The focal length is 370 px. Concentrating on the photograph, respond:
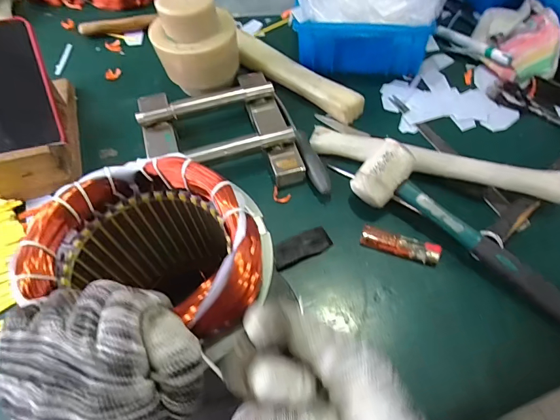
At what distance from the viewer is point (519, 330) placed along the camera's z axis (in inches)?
13.06

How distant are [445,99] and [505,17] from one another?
0.17m

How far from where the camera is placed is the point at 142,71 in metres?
0.60

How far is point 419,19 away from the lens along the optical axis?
46.4 cm

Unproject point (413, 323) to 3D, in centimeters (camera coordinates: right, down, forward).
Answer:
(13.4, 11.4, 35.6)

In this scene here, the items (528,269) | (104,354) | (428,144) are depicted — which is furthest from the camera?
(428,144)

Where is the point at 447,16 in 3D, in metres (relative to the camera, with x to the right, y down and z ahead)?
(0.297, -0.343, 0.621)

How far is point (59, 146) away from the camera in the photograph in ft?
1.49

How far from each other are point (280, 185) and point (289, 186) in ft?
0.04

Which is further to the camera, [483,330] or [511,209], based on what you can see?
[511,209]

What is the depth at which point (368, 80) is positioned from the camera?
554 mm

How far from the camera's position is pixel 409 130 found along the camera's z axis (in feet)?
1.62

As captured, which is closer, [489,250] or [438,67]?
[489,250]

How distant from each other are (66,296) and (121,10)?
720mm

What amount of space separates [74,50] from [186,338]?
631mm

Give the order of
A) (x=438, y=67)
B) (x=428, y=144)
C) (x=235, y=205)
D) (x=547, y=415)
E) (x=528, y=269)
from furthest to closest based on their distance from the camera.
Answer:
(x=547, y=415)
(x=438, y=67)
(x=428, y=144)
(x=528, y=269)
(x=235, y=205)

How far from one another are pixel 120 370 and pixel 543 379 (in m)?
0.35

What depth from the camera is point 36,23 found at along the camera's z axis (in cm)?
68.8

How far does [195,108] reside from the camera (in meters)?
0.49

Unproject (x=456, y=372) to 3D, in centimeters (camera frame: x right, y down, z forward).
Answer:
(16.6, 15.3, 32.9)

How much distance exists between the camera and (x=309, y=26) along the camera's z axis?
51.0 centimetres

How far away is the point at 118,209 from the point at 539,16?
0.65 metres

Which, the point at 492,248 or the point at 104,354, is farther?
the point at 492,248
